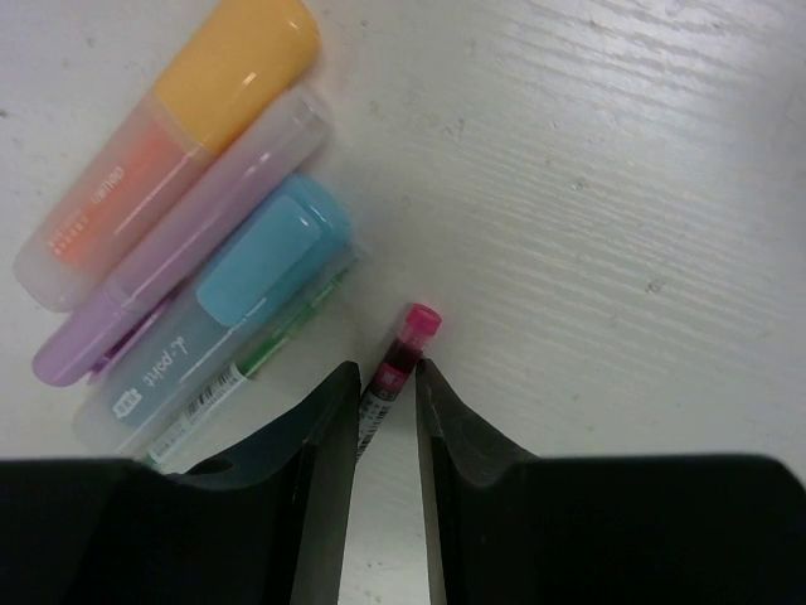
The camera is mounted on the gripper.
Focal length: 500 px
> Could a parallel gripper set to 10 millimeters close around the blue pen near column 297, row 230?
no
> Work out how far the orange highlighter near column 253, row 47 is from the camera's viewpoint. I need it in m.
Roughly 0.113 meters.
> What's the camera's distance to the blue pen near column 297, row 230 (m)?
I'd say 0.127 meters.
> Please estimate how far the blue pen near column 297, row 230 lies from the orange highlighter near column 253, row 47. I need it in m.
They're about 0.043 meters apart.
